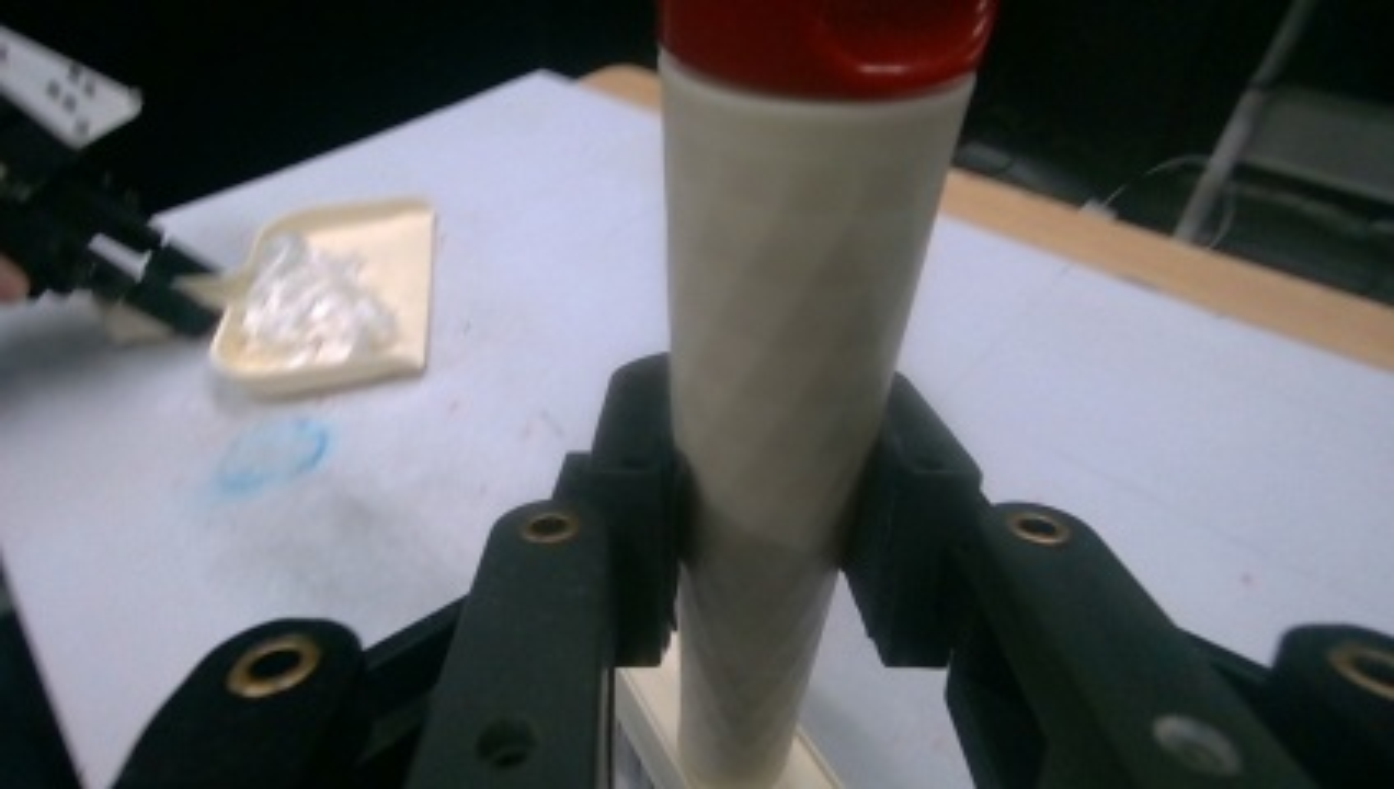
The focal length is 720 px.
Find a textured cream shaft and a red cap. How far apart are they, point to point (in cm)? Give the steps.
Textured cream shaft: at (807, 179), depth ≈ 5.7 cm
Red cap: at (797, 47), depth ≈ 5.1 cm
Difference across the image ≈ 0.8 cm
Depth difference = 5.7 - 5.1 = 0.6 cm
Total distance = sqrt(difference across the image^2 + depth difference^2) = sqrt(0.8^2 + 0.6^2) = 1.0 cm
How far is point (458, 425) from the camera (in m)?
0.34
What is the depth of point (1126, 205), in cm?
167.1
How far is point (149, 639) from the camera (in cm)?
26.8
